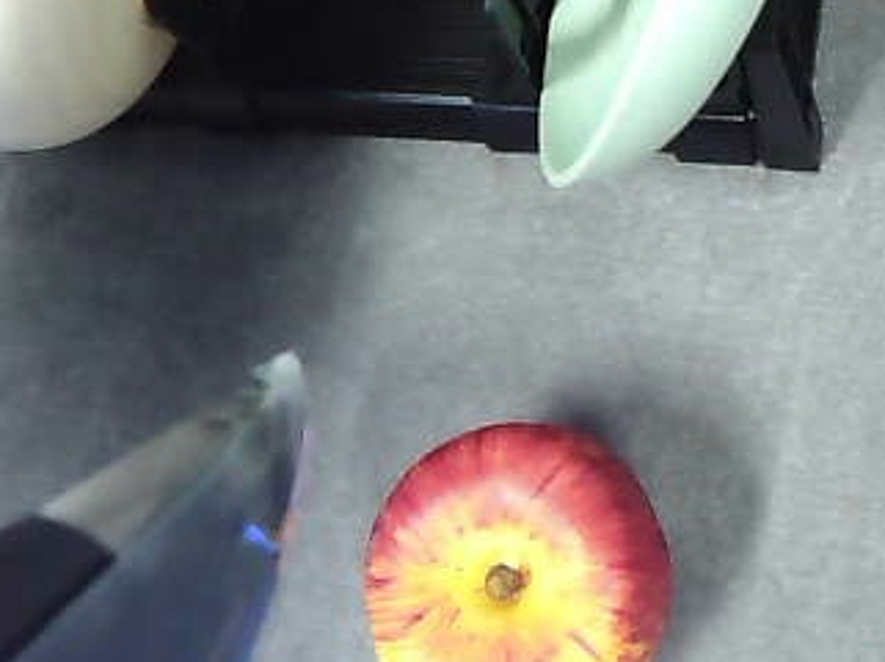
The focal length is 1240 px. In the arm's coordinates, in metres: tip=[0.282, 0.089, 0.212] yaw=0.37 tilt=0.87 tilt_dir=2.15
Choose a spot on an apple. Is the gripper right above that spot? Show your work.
Apple: at (519, 577)
Where the gripper would land: (808, 627)
Error right in the picture: about -0.059 m
Error up in the picture: about 0.006 m
Picture right, in the arm's axes = (cos(yaw), sin(yaw)) = (cos(0.37), sin(0.37)) = (0.932, 0.362)
Picture up, in the arm's axes = (-sin(yaw), cos(yaw)) = (-0.362, 0.932)
Move = error right * picture right + error up * picture up = -0.059 * (0.932, 0.362) + 0.006 * (-0.362, 0.932) = (-0.057, -0.016) m
Goal = tip + move = (0.282, 0.089) + (-0.057, -0.016) = (0.225, 0.073) m
Length of the move = sqrt((-0.057)^2 + (-0.016)^2) = 0.059 m
Lined up (within 0.02 m)? 0.059 >= 0.02, so no
